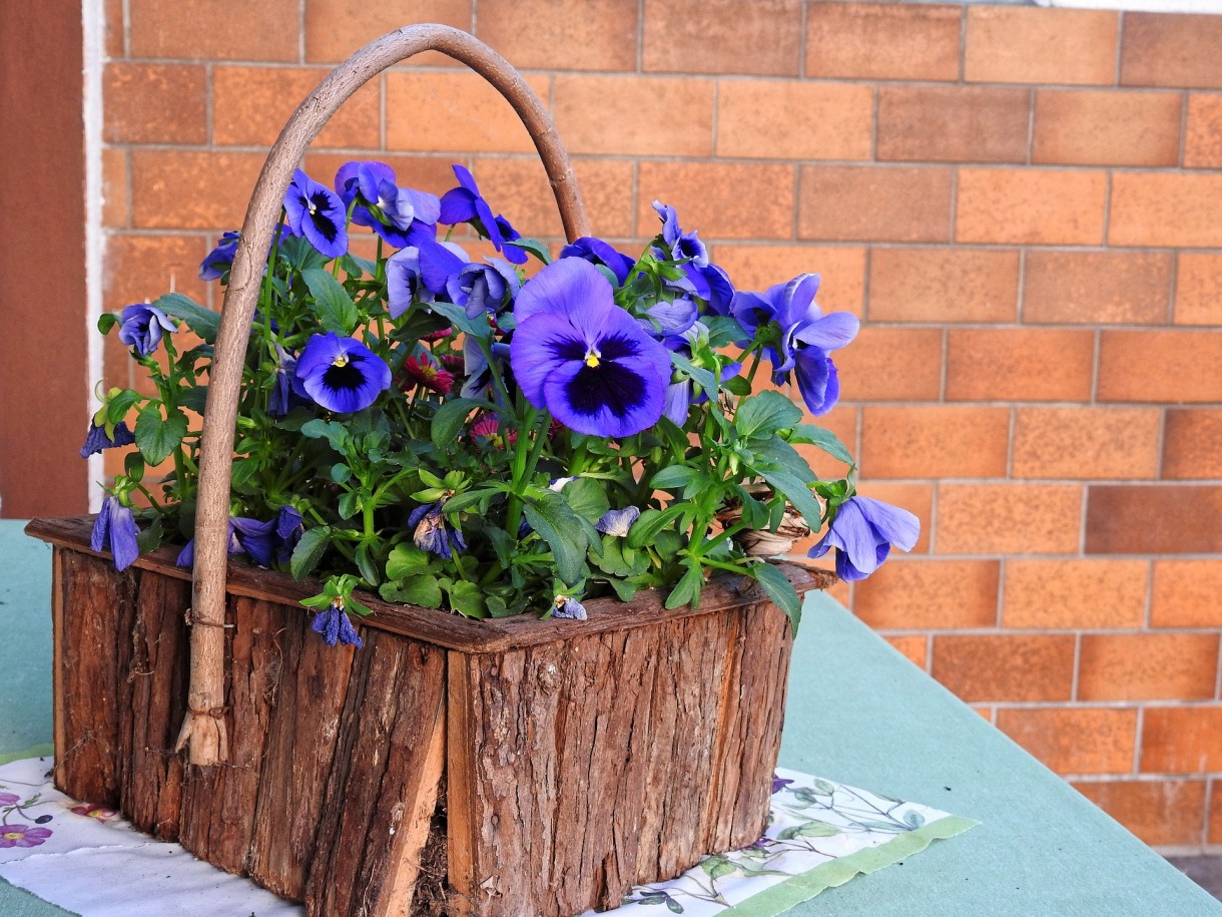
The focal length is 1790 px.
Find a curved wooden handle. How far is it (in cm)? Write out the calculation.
Position in the image: (244, 306)
Endpoints: (177, 746), (434, 25)
Span in pixels = √((434 - 177)² + (746 - 25)²) = 765 px
Real span ≈ 34.6 cm
Distance from the camera = focal length × real span / span in pixels = 1790 × 34.6 / 765 = 81.0 cm
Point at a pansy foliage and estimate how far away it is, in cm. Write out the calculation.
Position in the image: (492, 413)
Endpoints: (100, 395), (912, 517)
Span in pixels = √((912 - 100)² + (517 - 395)²) = 821 px
Real span ≈ 37.8 cm
Distance from the camera = focal length × real span / span in pixels = 1790 × 37.8 / 821 = 82.4 cm
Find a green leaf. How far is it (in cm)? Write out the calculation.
Position in the image: (560, 534)
Endpoints: (542, 496), (579, 581)
Span in pixels = √((579 - 542)² + (581 - 496)²) = 93 px
Real span ≈ 3.9 cm
Distance from the camera = focal length × real span / span in pixels = 1790 × 3.9 / 93 = 75.1 cm
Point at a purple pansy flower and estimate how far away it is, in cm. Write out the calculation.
Position in the image: (585, 354)
Endpoints: (533, 279), (642, 429)
Span in pixels = √((642 - 533)² + (429 - 279)²) = 185 px
Real span ≈ 7.6 cm
Distance from the camera = focal length × real span / span in pixels = 1790 × 7.6 / 185 = 73.5 cm
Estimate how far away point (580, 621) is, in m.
0.776
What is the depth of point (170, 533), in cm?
90.3
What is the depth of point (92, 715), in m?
0.929
